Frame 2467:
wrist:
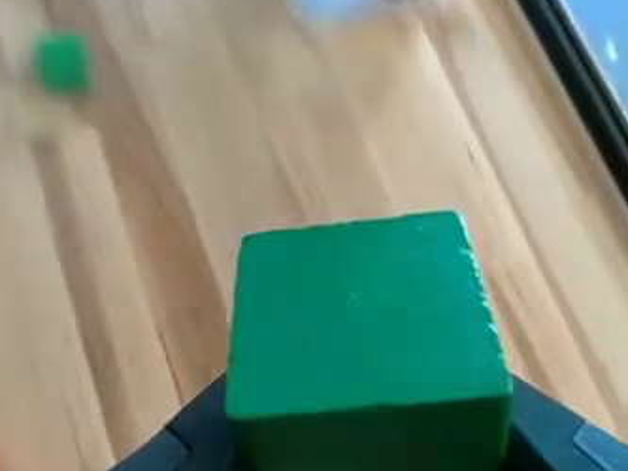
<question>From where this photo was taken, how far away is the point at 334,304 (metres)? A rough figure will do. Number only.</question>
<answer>0.07</answer>
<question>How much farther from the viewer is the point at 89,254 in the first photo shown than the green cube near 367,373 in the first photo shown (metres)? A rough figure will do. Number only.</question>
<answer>0.32</answer>
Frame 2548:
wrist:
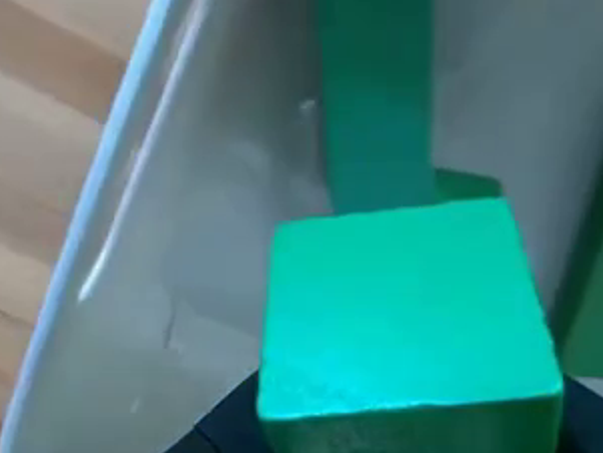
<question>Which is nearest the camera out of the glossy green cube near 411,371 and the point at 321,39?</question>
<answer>glossy green cube near 411,371</answer>
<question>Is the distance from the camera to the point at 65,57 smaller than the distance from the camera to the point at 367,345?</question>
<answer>No.</answer>
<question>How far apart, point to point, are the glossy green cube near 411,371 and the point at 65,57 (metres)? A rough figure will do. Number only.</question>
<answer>0.13</answer>
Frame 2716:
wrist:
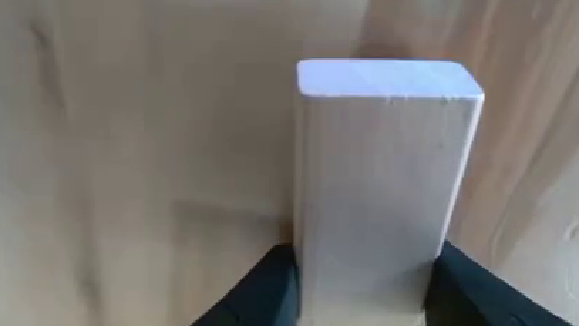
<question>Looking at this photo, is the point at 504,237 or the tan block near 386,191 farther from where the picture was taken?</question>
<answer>point at 504,237</answer>
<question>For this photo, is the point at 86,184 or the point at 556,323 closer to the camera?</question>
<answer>point at 556,323</answer>
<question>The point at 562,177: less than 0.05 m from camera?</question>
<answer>No.</answer>
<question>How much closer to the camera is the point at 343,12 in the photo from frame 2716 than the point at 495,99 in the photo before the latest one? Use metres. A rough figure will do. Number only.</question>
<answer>0.08</answer>
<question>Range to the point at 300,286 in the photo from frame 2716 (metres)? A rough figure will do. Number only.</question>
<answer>0.10</answer>
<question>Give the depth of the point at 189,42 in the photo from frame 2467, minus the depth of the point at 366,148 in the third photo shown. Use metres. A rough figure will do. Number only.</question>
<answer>0.38</answer>
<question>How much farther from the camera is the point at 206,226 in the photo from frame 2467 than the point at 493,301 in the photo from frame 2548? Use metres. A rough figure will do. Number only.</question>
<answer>0.33</answer>
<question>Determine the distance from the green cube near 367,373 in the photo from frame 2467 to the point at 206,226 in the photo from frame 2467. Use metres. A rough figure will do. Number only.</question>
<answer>0.35</answer>
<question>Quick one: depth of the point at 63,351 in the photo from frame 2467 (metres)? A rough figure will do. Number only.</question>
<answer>0.36</answer>
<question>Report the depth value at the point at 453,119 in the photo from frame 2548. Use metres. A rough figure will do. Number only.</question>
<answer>0.17</answer>
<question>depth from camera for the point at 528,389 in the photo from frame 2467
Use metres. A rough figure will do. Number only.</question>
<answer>0.09</answer>
